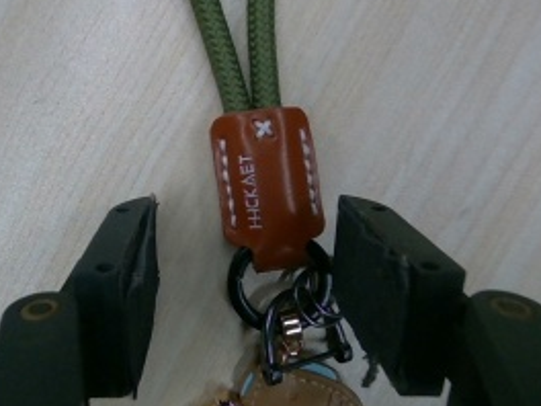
> Could you estimate how far point <146, 148> is from the camera in inches?
4.4
> Could you estimate how far point <398, 273> is from the camera in inches?
2.9
> Could you estimate how far point <144, 245> is from the camera in inches?
3.2
> Could you estimate how far point <175, 87> is from the camera in inches?
4.4
> Could you estimate how far point <408, 101> is from the camera in inches?
4.9
> Could you estimate how far point <35, 304> is from the camera in inches?
2.4
